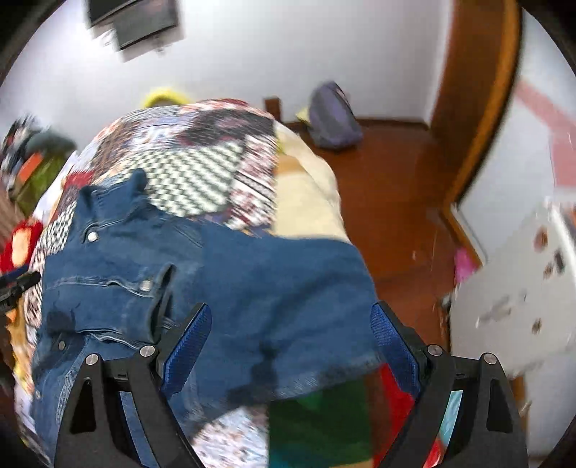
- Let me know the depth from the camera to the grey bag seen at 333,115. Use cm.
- ~122.6 centimetres
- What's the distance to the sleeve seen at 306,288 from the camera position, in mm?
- ~205 millimetres
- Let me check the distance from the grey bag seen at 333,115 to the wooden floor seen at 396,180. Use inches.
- ~22.4 inches
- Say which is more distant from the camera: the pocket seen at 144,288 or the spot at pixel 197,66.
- The spot at pixel 197,66
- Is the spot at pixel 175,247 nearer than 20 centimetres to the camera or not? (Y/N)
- N
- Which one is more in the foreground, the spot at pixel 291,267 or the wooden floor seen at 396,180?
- The spot at pixel 291,267
